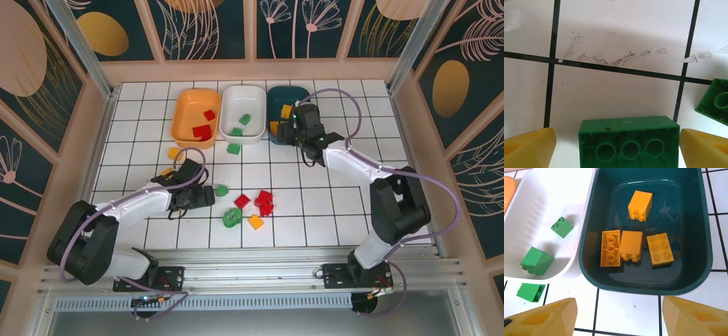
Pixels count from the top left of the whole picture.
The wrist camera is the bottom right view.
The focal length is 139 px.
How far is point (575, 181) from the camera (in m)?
0.31
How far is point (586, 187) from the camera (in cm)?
31.5
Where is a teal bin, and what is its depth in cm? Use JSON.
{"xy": [703, 220], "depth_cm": 17.2}
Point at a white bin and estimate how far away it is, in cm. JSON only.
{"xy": [549, 189], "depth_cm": 32.3}
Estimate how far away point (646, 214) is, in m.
0.24
